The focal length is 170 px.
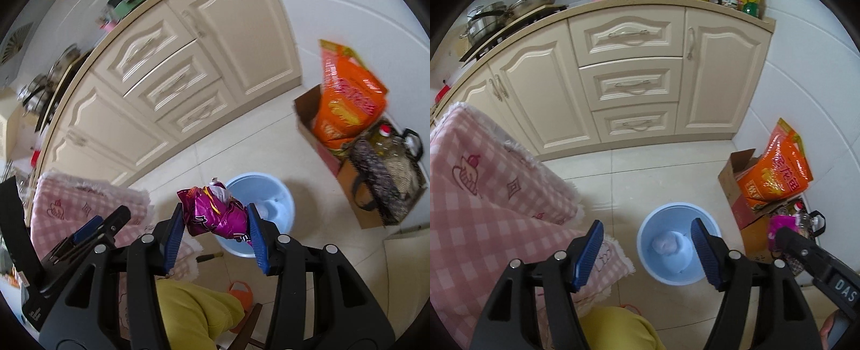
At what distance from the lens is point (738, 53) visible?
18.22 inches

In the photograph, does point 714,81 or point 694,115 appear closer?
point 714,81

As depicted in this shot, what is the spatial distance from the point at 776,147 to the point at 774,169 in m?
0.090

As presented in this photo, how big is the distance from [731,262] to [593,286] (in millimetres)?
209

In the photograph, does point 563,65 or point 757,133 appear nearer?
point 563,65

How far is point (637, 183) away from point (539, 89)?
65.5 cm

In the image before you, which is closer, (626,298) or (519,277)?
(519,277)

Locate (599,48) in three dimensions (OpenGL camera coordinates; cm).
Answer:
(-16.9, 47.2, -44.0)

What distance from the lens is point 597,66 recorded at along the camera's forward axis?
500mm

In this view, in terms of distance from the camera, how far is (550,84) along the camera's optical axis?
51.8 cm

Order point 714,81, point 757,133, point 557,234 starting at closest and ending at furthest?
1. point 557,234
2. point 714,81
3. point 757,133

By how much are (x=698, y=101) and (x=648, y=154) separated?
401 millimetres

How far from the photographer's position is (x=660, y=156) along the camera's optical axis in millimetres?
916

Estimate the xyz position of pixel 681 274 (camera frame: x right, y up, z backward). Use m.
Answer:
(0.130, -0.343, -0.526)

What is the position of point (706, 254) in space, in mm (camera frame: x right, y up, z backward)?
(35, -43, -85)

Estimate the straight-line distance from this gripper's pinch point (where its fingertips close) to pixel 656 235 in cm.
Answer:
53.4

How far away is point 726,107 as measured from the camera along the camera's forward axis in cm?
73.2

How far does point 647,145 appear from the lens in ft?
3.141

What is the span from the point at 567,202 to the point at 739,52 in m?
0.817

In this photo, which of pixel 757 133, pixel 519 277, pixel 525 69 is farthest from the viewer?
pixel 757 133

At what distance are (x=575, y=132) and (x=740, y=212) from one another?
888 millimetres

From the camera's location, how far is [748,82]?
589 millimetres

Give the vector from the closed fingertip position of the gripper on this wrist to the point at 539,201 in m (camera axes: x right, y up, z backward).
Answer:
(-0.168, 0.002, -0.090)

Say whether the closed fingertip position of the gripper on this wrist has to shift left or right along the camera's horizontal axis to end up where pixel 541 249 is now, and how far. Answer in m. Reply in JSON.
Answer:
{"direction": "left", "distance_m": 0.105}

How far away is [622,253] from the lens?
0.334 meters

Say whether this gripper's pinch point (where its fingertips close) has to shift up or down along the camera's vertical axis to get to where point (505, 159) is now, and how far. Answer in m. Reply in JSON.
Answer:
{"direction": "up", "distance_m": 0.061}

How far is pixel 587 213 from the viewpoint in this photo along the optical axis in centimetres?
75.9
